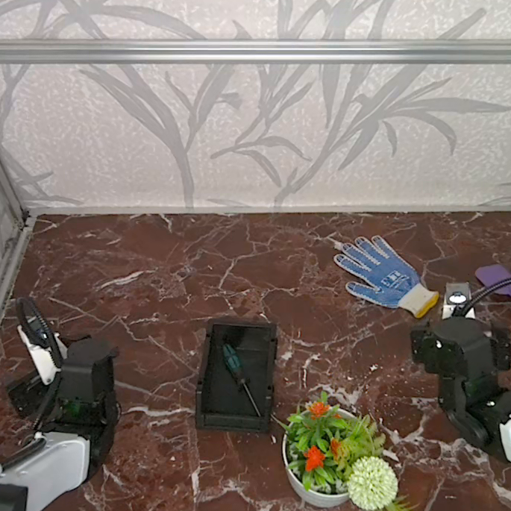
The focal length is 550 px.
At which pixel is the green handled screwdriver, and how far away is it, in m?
(229, 354), 0.978 m
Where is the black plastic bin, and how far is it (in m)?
(236, 387), 0.960 m
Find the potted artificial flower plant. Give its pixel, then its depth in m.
(336, 454), 0.701 m
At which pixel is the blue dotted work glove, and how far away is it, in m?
(390, 283), 1.107 m
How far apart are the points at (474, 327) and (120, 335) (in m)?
0.637
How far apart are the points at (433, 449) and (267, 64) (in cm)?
73.0
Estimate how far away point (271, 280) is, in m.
1.120
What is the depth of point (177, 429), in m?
0.917
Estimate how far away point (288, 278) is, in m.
1.124
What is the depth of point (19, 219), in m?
1.257
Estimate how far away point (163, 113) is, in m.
1.085
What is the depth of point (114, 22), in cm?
94.2
